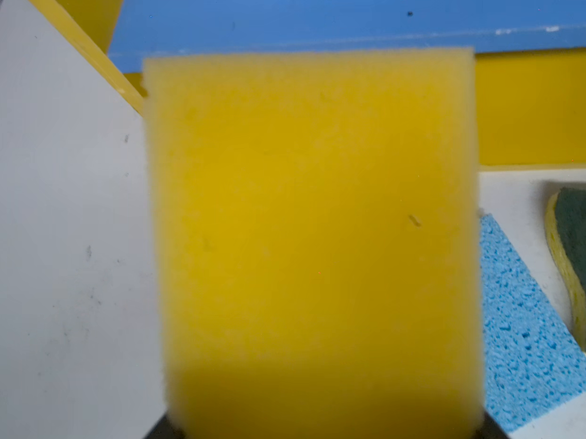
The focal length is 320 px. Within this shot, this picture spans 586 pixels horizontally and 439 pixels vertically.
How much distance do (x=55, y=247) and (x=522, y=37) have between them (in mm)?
372

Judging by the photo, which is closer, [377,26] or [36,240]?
[377,26]

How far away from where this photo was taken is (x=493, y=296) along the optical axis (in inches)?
8.53

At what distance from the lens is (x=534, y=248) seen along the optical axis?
233mm

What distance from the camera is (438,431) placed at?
0.219ft

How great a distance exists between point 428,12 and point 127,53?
148 mm

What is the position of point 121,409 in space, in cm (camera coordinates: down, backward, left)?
(13.0, -25.6, 12.5)

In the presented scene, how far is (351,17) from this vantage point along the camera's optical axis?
14.6cm

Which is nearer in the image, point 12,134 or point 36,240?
point 36,240

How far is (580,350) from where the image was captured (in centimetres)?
19.8

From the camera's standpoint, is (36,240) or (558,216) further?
(36,240)

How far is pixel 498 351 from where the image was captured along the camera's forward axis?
0.21 meters

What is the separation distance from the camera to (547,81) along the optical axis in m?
0.26

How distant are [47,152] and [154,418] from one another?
0.26 m

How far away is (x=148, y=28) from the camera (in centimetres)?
16.5

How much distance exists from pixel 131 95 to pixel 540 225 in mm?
302

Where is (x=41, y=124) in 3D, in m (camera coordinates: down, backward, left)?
(-0.094, -0.352, 0.259)
